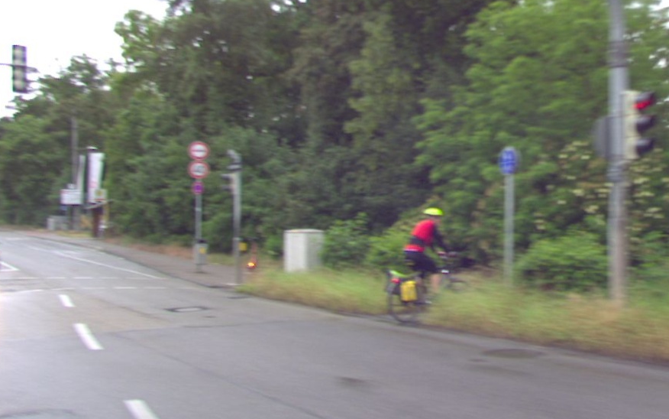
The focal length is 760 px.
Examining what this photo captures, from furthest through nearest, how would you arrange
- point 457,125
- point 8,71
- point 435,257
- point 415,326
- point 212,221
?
1. point 212,221
2. point 457,125
3. point 8,71
4. point 435,257
5. point 415,326

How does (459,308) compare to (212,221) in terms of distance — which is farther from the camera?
(212,221)

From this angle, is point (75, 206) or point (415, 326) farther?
point (75, 206)

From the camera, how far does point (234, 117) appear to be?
4146 cm

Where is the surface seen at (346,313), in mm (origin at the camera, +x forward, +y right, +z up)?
(13979, 248, -1843)

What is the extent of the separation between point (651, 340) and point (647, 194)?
8315mm

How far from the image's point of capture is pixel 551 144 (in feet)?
61.9

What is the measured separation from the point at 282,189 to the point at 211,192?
784cm

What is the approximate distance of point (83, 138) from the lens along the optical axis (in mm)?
84264

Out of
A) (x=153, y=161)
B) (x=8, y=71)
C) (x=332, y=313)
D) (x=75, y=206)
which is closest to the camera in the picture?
(x=332, y=313)

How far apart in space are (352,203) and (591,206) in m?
14.7

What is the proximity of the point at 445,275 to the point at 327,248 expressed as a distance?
453 centimetres

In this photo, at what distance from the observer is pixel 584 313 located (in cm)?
935

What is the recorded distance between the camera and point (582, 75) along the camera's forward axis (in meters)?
20.6

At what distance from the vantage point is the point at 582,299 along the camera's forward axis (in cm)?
952

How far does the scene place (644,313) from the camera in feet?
27.5

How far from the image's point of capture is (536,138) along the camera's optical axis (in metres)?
18.7

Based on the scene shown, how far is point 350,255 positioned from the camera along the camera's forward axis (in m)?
16.5

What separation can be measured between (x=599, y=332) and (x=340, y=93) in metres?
24.8

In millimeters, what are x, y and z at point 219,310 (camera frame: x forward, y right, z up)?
(13867, -1963, -1724)

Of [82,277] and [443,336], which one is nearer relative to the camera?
[443,336]

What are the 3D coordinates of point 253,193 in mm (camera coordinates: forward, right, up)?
(32893, -3235, 623)

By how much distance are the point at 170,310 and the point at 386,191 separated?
14985mm
